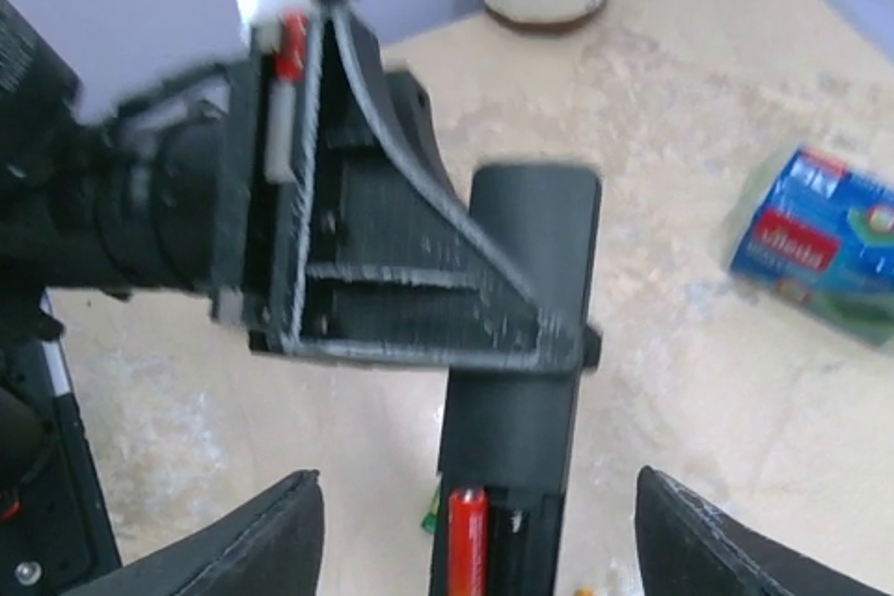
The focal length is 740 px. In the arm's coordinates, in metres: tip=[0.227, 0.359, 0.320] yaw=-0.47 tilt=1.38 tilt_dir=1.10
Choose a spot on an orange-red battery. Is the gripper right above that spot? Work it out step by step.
Orange-red battery: pixel (466, 501)
Going straight down, the gripper lands at: (482, 571)
Offset right in the picture ≈ -0.004 m
Offset up in the picture ≈ 0.017 m
Picture right, in the arm's axes = (cos(yaw), sin(yaw)) = (cos(-0.47), sin(-0.47)) = (0.892, -0.453)
Picture up, in the arm's axes = (-sin(yaw), cos(yaw)) = (0.453, 0.892)
Move = offset right × picture right + offset up × picture up = -0.004 × (0.892, -0.453) + 0.017 × (0.453, 0.892) = (0.004, 0.017) m
Goal = tip + move = (0.227, 0.359) + (0.004, 0.017) = (0.231, 0.376) m
Distance to move = √(0.004² + 0.017²) = 0.017 m
Lined up (within 0.02 m)? 0.017 < 0.02, so yes
